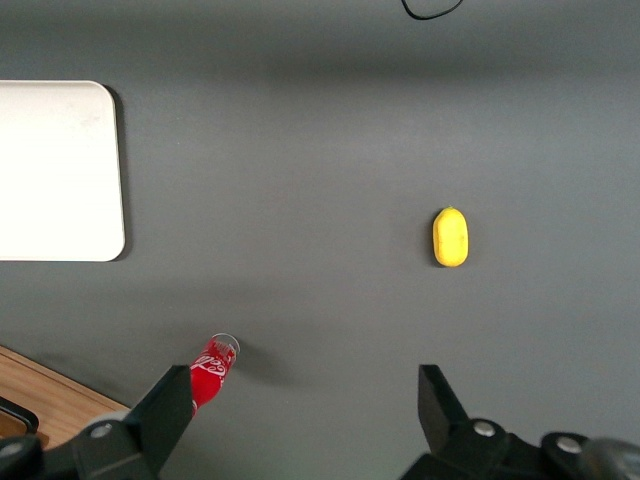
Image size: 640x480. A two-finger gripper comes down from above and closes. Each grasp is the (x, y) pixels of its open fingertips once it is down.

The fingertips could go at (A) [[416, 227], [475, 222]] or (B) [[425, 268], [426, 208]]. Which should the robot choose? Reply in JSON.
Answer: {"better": "A", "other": "slips"}

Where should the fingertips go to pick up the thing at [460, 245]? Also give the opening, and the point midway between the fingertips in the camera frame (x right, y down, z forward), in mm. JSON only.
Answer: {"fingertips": [[419, 240], [473, 227]], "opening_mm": 81, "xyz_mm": [181, -10, 572]}

